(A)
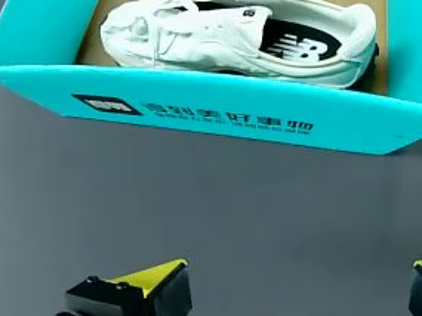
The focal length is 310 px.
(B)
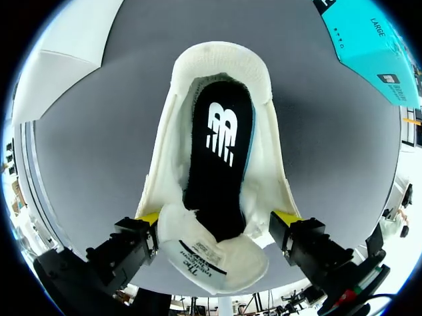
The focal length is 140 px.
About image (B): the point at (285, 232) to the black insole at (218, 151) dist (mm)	91
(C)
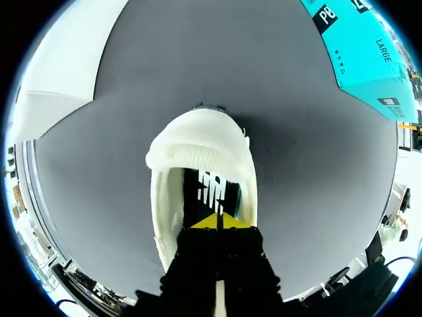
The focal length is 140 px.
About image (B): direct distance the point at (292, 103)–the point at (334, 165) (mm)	140
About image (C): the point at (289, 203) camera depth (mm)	184
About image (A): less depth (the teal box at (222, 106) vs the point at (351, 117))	point at (351, 117)
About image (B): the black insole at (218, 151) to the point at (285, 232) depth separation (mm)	62
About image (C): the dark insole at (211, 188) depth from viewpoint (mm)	134
